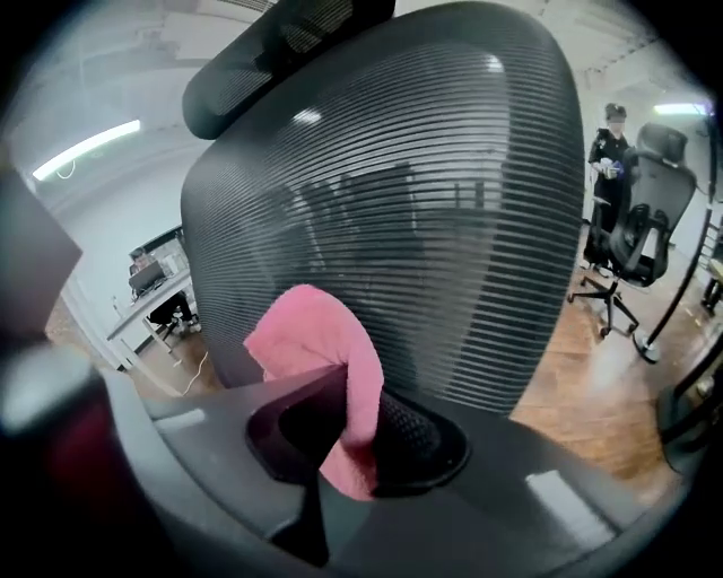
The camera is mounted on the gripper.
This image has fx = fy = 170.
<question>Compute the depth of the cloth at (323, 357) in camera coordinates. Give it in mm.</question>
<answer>It's roughly 110 mm from the lens.</answer>
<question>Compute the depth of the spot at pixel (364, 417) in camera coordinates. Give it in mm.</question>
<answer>It's roughly 88 mm from the lens.</answer>
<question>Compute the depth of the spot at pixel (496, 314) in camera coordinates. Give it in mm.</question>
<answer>It's roughly 76 mm from the lens.</answer>
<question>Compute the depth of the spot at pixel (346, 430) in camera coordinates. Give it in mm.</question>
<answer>It's roughly 90 mm from the lens.</answer>
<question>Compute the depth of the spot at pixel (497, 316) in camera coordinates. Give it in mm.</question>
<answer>It's roughly 75 mm from the lens.</answer>
